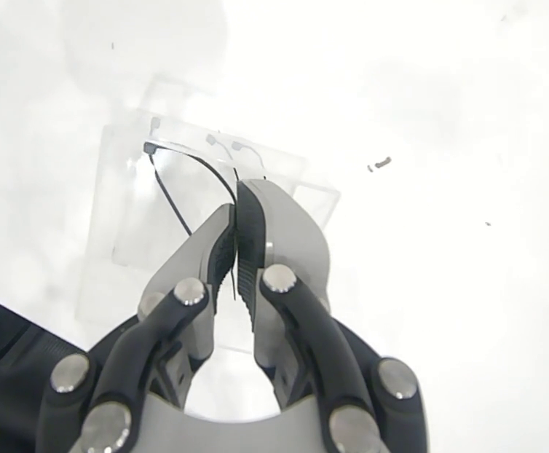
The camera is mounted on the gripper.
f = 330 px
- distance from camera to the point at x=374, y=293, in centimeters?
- 22 cm or so.
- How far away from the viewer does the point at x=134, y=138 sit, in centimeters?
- Its depth is about 15 cm.
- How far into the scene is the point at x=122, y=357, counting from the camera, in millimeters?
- It's about 68 mm away.
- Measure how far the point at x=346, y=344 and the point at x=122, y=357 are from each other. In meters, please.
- Close to 0.05 m.
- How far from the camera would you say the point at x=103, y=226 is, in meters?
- Somewhere near 0.17 m.
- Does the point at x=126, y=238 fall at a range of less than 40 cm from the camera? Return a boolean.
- True
